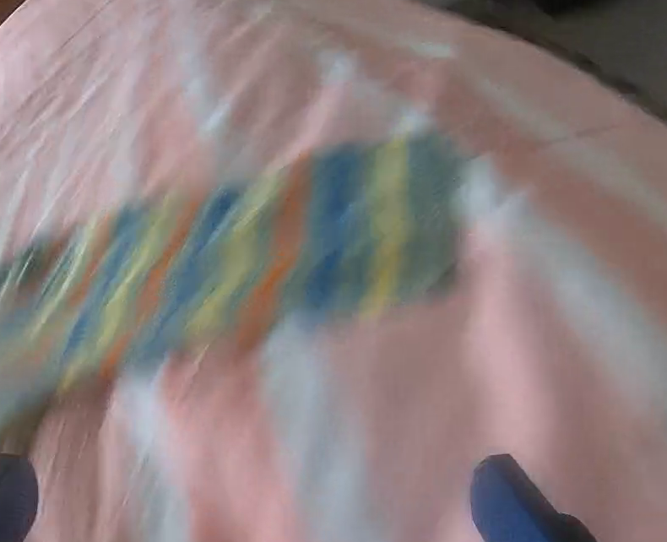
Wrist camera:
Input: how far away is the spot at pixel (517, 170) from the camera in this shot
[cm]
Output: 22.7 cm.
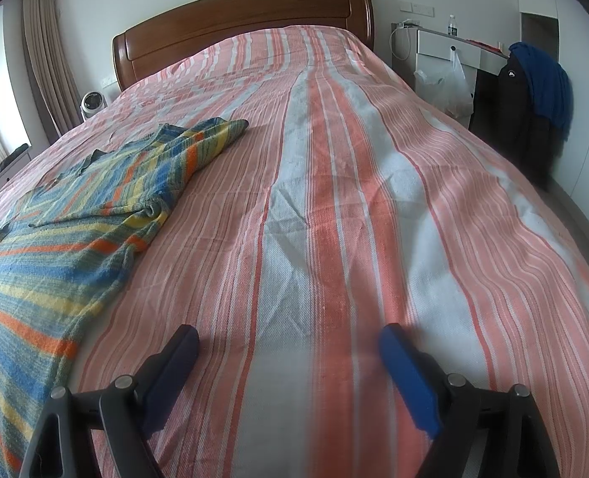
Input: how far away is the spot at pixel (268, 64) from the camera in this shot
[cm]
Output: 95.6 cm.
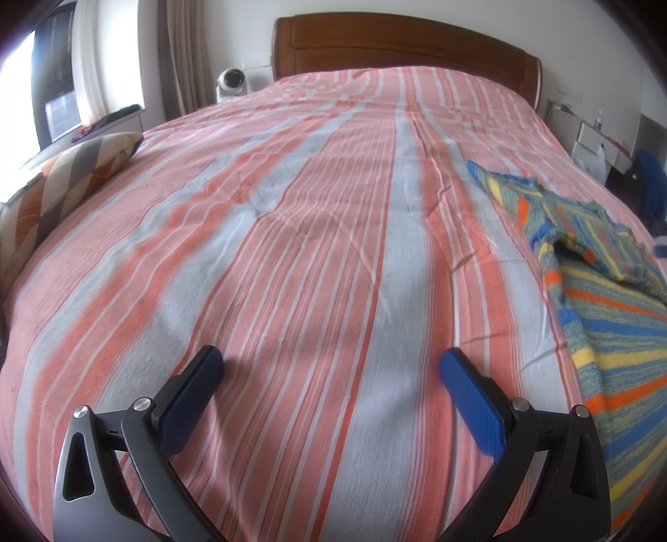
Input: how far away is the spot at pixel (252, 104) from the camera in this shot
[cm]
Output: 60.5 cm.
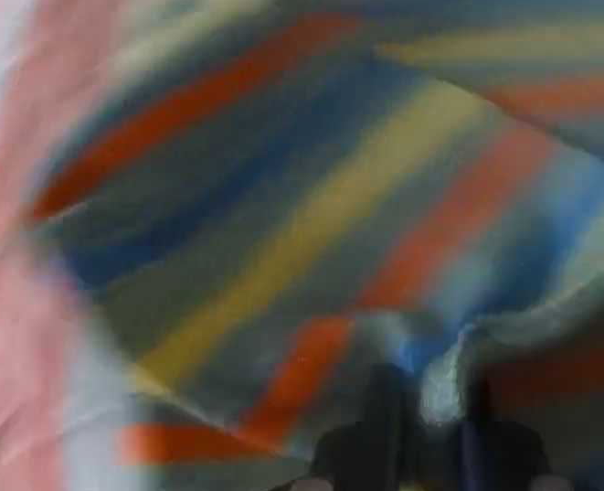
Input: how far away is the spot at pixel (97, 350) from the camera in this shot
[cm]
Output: 15.7 cm.
